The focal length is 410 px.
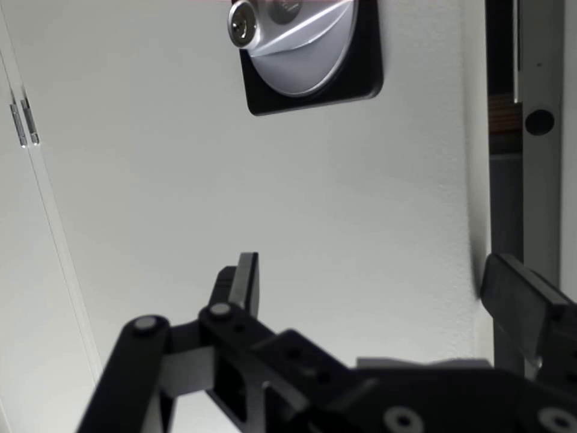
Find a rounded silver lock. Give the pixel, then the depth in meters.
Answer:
[305,59], 0.181 meters

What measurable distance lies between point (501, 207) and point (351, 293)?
153mm

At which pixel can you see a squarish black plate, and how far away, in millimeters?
(362, 67), 161 millimeters

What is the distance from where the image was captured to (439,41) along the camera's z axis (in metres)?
0.140

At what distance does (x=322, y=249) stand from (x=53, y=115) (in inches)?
19.15

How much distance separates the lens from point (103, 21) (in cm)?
42.1

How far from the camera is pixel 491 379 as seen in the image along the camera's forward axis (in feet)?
0.273

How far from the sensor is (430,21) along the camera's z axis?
0.140 metres

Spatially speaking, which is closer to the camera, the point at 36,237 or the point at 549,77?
the point at 549,77

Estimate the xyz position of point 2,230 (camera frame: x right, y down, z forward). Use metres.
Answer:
(-0.533, 0.025, 0.766)

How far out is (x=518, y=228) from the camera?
28.2 centimetres

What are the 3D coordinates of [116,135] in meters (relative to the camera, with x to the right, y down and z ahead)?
(-0.195, -0.092, 0.464)

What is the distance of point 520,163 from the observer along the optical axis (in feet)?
0.886

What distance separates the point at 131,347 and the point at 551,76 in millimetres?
260

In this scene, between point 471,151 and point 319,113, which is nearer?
point 471,151

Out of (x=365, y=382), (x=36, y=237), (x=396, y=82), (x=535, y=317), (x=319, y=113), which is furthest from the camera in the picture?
(x=36, y=237)

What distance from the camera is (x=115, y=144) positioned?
0.471m

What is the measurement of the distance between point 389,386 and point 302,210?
0.471ft

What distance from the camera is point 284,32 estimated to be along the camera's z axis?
0.172 m
